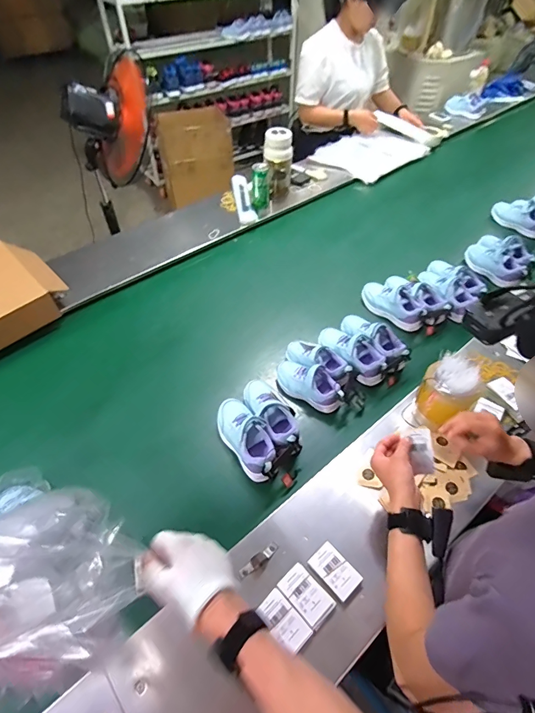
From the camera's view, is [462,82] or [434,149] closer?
[434,149]

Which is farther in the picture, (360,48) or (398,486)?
(360,48)

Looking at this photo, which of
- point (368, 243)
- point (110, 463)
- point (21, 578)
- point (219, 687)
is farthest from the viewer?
point (368, 243)

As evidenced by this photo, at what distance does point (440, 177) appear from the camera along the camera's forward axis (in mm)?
1504

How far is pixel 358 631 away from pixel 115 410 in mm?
657

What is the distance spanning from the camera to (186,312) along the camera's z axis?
112.1cm

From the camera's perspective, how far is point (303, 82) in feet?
5.15

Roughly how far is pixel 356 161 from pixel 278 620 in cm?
154.4

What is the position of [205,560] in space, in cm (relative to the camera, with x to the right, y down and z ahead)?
(-7.1, 23.1, 44.5)

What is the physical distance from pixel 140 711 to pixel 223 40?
9.164 feet

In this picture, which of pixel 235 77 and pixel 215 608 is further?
pixel 235 77

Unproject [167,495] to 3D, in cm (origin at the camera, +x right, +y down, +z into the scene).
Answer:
(-20.7, 28.7, 81.0)

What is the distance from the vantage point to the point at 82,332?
1.04 metres

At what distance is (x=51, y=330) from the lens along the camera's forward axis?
104.4cm

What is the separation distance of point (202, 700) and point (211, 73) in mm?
2749

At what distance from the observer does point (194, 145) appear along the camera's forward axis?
7.336 ft

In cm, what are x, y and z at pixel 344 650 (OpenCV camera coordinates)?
(11.6, 44.3, 59.2)

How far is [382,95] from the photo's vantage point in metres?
1.69

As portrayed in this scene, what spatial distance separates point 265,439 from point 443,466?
35.2 cm

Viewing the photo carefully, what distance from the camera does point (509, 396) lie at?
2.755 feet

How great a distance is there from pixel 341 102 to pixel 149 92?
1.09 m

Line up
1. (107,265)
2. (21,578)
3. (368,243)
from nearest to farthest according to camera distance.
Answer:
(21,578), (107,265), (368,243)

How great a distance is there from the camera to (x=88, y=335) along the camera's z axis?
3.369 ft
